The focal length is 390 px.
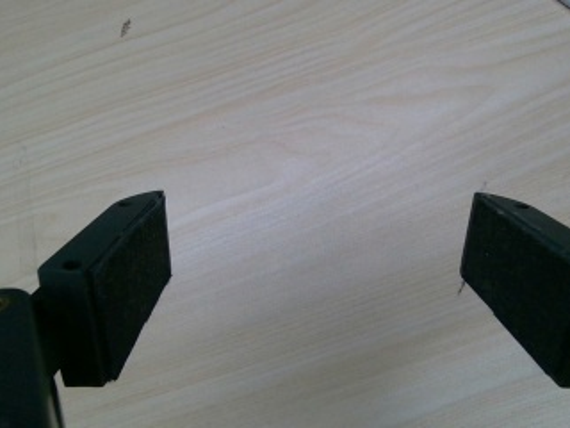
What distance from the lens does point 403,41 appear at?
22.7 centimetres

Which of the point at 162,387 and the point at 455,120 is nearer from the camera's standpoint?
the point at 162,387

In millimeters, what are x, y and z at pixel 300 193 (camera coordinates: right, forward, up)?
(8, 201, 11)

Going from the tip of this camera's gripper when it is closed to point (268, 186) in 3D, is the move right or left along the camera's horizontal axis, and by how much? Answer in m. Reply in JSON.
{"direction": "left", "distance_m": 0.021}

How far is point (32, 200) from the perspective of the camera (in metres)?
0.23

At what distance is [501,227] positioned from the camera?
0.09 metres

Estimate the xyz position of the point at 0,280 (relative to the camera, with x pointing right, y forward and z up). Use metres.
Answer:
(-0.154, 0.209, -0.036)

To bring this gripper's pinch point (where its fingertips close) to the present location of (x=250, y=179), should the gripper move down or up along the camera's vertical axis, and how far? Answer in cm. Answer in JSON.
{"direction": "up", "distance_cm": 2.5}

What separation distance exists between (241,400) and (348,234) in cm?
9.0

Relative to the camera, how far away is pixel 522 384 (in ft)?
0.51

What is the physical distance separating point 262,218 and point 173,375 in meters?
0.09

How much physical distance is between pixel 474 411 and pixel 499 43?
0.634 ft

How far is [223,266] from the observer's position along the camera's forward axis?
19.3cm

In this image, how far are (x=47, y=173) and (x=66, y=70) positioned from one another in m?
0.08

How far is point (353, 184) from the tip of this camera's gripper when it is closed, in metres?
0.09

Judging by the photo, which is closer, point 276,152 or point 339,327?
point 339,327

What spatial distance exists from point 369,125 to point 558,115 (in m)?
0.10

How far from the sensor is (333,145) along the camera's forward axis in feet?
0.68

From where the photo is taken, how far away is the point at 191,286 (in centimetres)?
19.2

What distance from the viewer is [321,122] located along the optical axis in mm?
215

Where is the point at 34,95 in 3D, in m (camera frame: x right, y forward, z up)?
(-0.166, 0.256, 0.079)

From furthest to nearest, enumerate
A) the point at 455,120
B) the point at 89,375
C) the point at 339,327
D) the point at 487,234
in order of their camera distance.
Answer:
the point at 455,120, the point at 339,327, the point at 487,234, the point at 89,375

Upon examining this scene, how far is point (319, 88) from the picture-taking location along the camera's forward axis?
8.81 inches

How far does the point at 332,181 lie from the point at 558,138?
115 mm

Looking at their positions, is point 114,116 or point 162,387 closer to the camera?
point 162,387

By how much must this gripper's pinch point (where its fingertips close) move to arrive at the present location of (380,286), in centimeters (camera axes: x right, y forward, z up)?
(3.2, 6.6, -2.7)

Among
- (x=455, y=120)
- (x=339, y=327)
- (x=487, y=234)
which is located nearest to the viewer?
(x=487, y=234)
